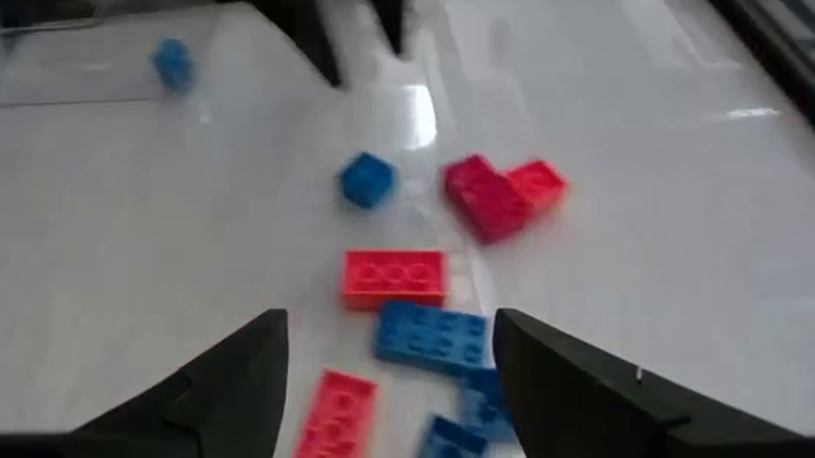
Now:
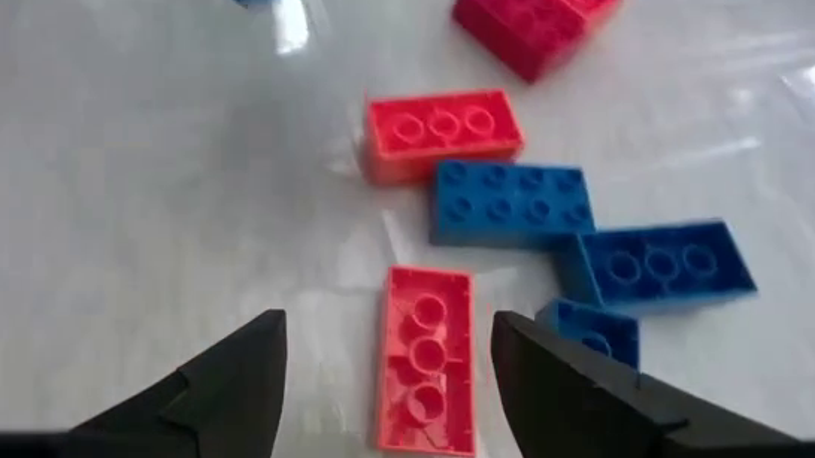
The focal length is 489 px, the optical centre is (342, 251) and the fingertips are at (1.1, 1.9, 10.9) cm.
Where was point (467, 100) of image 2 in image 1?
[414, 257]
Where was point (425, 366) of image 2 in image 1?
[332, 441]
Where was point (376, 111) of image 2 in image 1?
[349, 258]
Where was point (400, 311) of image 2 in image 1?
[323, 401]
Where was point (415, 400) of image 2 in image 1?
out of view
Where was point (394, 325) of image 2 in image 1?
[316, 410]
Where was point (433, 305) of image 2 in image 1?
[347, 400]
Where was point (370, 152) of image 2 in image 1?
[340, 288]
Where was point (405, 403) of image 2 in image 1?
out of view
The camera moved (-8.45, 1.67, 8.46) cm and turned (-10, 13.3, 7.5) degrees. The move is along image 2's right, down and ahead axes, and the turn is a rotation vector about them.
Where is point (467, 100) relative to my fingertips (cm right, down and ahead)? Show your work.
Match in image 1: (414, 257)
Lens distortion: small
Without the rotation = (414, 257) rotated by (10, -13.3, -7.5) degrees = (295, 169)
Shift in x = 295 - 467 = -172 px
Pixels from centre = 295 - 342 = -47 px
Depth = (focal length * move right - pixels from centre * move ahead) / shift = (489 * (-8.45) - (-47) * 8.46) / (-172) = (-4132.05 - (-397.62)) / (-172) = -3734.43 / (-172) = 21.7 cm
Right of the camera = (x - centre x) * depth / focal length = (467 - 342) * 21.7 / 489 = 5.5 cm
Down from the camera = (y - centre y) * depth / focal length = (100 - 251) * 21.7 / 489 = -6.7 cm
From the fingertips = (right, down, depth) - fingertips = (5.5, -6.7, 21.7) - (1.1, 1.9, 10.9) = (4.4, -8.6, 10.8) cm
If I closed now, would that point be between the fingertips? no
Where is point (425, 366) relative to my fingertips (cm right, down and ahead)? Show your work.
Match in image 1: (332, 441)
Lens distortion: small
Without the rotation = (332, 441) rotated by (10, -13.3, -7.5) degrees = (239, 359)
Shift in x = 239 - 425 = -186 px
Pixels from centre = 239 - 342 = -103 px
Depth = (focal length * move right - pixels from centre * move ahead) / shift = (489 * (-8.45) - (-103) * 8.46) / (-186) = (-4132.05 - (-871.38)) / (-186) = -3260.67 / (-186) = 17.5 cm
Right of the camera = (x - centre x) * depth / focal length = (425 - 342) * 17.5 / 489 = 3.0 cm
Down from the camera = (y - centre y) * depth / focal length = (366 - 251) * 17.5 / 489 = 4.1 cm
From the fingertips = (right, down, depth) - fingertips = (3.0, 4.1, 17.5) - (1.1, 1.9, 10.9) = (1.9, 2.2, 6.6) cm
If I closed now, would that point be between the fingertips? no
